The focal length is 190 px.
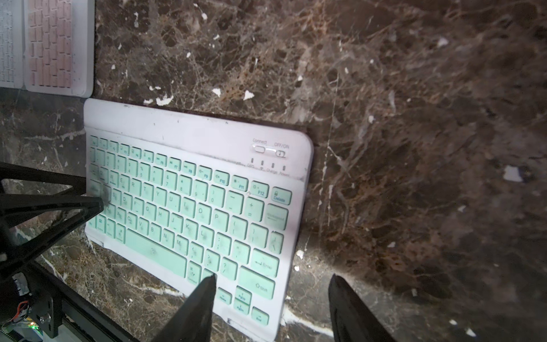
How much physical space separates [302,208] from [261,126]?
0.06m

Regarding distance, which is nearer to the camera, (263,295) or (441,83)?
(441,83)

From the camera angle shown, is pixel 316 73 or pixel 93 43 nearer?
pixel 316 73

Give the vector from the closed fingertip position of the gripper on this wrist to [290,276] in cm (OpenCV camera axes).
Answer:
(1.3, 1.6, 4.1)

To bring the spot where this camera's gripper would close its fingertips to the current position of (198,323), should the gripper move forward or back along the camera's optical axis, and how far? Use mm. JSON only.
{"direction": "back", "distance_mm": 23}

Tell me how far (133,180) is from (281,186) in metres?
0.15

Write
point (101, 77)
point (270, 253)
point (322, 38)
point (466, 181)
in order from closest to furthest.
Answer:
point (466, 181) → point (322, 38) → point (270, 253) → point (101, 77)

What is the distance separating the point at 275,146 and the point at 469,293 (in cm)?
12.9

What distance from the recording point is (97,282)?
0.781 ft

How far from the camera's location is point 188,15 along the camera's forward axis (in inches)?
5.96

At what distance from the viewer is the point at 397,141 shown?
0.10 meters

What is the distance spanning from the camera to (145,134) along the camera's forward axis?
0.583 feet

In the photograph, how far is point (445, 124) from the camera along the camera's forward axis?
0.318ft

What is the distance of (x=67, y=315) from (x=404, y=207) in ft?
1.43

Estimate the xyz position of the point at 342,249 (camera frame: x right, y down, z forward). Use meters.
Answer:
(0.045, 0.044, 0.121)

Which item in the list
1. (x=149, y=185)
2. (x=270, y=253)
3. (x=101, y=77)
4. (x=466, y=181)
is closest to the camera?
(x=466, y=181)

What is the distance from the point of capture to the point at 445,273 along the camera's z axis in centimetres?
10.2

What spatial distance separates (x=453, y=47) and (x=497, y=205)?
0.07 metres

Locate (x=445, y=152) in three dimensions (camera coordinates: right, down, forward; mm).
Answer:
(89, -11, 98)

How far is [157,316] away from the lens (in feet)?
0.65

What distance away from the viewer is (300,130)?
125 mm

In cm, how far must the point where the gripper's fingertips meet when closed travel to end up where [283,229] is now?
4.1

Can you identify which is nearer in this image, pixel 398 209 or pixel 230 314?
pixel 398 209

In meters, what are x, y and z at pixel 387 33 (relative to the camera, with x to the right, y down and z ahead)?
(0.063, -0.071, 0.103)

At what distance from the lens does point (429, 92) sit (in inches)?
3.87

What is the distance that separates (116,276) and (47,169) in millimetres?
178

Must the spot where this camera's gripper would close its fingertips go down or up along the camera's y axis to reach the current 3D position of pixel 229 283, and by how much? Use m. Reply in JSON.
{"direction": "down", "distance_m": 0.029}
